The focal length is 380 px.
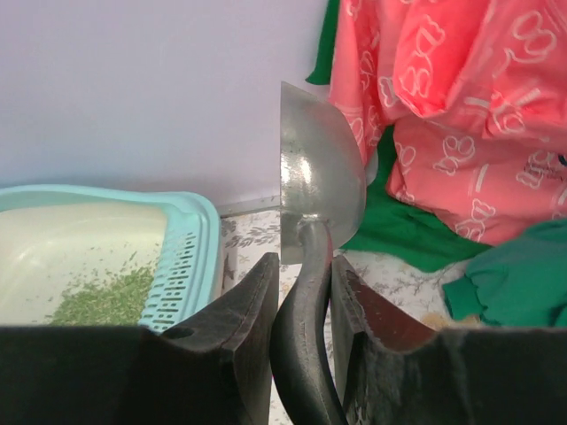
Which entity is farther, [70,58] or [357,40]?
[70,58]

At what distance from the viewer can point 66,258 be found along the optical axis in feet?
2.268

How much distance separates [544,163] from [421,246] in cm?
18.2

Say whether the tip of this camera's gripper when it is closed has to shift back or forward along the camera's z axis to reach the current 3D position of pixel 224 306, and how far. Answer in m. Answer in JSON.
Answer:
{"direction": "back", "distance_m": 0.055}

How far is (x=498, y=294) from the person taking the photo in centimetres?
39.6

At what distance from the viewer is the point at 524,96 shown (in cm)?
32.2

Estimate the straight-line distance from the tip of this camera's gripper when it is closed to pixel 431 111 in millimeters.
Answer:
225

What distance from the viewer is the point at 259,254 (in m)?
0.599

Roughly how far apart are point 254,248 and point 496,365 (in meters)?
0.584

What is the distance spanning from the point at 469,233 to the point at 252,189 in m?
0.344

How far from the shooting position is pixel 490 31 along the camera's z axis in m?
0.304

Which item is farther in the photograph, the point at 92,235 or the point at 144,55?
the point at 92,235

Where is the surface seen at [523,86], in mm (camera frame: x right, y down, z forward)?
(208, -110, 319)

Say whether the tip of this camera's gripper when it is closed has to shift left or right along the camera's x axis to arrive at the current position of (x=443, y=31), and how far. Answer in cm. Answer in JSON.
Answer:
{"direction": "right", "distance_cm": 12.8}

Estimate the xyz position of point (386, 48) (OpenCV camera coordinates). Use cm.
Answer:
(9.8, -15.6, 35.8)

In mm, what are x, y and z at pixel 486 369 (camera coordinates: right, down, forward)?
(17, 13, 30)

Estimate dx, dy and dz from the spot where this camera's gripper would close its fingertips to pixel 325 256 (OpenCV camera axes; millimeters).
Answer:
(7, -4, -9)

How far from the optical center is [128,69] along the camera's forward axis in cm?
47.1

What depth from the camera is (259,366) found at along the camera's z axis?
92mm

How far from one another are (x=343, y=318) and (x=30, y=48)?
0.508 metres

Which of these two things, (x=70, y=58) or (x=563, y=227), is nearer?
(x=563, y=227)

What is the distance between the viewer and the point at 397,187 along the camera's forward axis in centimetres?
53.1

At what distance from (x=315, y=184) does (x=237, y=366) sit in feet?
0.360

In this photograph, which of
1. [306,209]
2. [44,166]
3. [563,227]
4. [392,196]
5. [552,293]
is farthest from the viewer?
[44,166]

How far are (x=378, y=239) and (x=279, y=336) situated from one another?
450mm

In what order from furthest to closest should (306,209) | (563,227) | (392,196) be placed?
(392,196) → (563,227) → (306,209)

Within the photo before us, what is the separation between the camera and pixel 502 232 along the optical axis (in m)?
0.491
